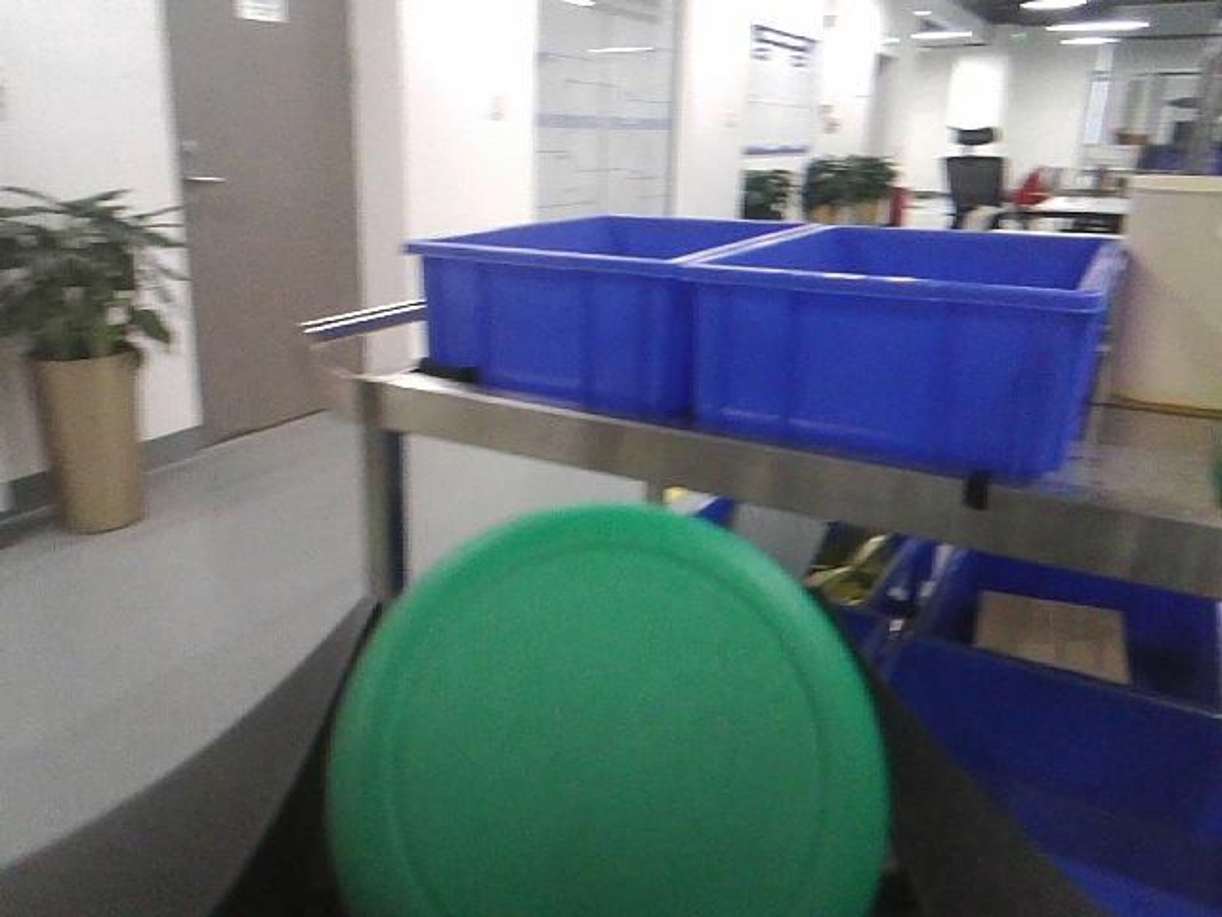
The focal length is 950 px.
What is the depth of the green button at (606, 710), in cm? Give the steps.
True size ≈ 4.7 cm
Edges: (338, 710), (873, 710)
Apparent size = 873 - 338 = 535 px
Depth = focal length * true size / apparent size = 950 * 4.7 / 535 = 8.3 cm
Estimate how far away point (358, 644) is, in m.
0.105
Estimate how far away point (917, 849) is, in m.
0.077
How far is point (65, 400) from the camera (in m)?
2.910
